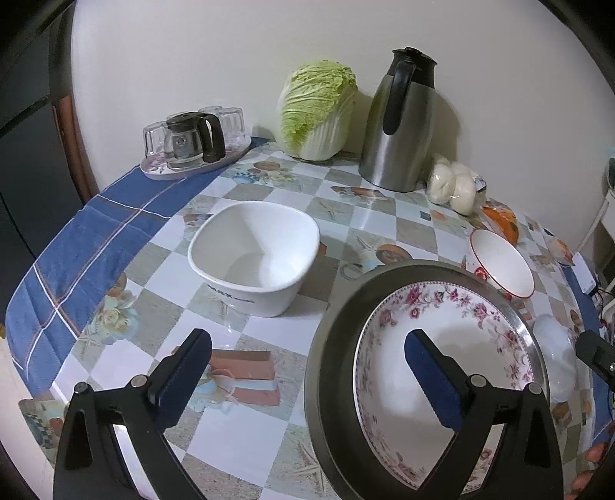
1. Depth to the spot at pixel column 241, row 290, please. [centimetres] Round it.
16cm
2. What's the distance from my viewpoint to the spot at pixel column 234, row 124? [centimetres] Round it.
47cm
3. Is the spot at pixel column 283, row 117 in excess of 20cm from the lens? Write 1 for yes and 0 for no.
1
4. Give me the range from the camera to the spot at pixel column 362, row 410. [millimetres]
118mm
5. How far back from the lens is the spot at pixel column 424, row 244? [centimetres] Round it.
31cm
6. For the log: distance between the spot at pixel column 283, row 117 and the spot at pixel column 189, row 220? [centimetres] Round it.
25cm
